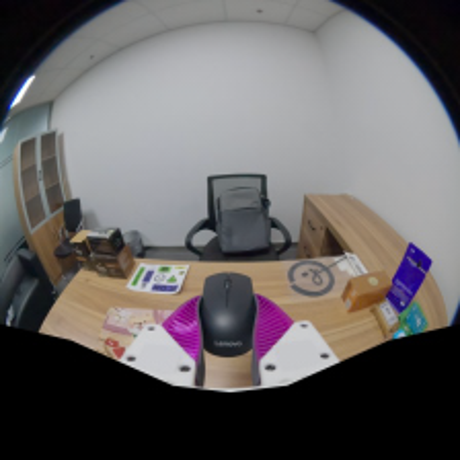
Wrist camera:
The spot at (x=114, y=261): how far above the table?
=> about 7.8 centimeters
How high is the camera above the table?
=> about 39.8 centimeters
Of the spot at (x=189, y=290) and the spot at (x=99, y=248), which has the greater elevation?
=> the spot at (x=99, y=248)
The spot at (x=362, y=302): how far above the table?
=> about 3.5 centimeters
